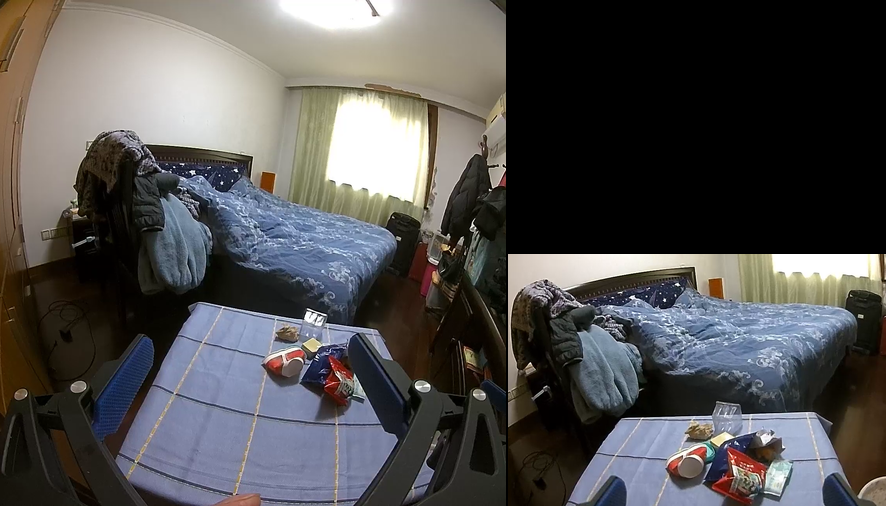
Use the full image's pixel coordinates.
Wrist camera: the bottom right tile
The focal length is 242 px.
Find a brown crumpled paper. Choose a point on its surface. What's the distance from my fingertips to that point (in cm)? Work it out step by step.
Where the fingertips would meet: pixel (728, 474), depth ≈ 12.9 cm
Brown crumpled paper: pixel (699, 430), depth ≈ 57.2 cm
Forward = object depth - fingertip depth = 57.2 - 12.9 = 44.3 cm
Right of the fingertips ≈ -6.4 cm
Down from the fingertips ≈ 1.8 cm
Total distance = sqrt(forward^2 + right^2 + down^2) = sqrt(44.3^2 + (-6.4)^2 + 1.8^2) = 44.8 cm
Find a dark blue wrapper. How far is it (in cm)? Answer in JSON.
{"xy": [719, 466], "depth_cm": 45.2}
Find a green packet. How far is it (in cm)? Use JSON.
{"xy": [778, 476], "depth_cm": 43.8}
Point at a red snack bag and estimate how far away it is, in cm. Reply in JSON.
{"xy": [738, 478], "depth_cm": 38.8}
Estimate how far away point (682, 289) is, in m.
2.486
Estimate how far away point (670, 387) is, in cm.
99.6
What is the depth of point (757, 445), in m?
0.491
